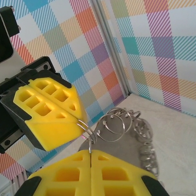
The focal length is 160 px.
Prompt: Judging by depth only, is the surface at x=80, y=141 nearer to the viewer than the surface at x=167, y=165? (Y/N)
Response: N.

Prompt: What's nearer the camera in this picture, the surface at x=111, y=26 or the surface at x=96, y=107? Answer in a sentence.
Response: It looks like the surface at x=111, y=26 is nearer.

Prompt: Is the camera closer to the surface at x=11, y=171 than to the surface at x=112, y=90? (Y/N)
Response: Y.

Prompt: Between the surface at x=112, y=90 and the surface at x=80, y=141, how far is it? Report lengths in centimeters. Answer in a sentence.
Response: My estimate is 35.2 centimeters.

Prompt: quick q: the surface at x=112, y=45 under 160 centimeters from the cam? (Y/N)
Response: Y.

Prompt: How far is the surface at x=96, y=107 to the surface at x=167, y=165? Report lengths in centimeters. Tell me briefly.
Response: roughly 47.8 centimeters

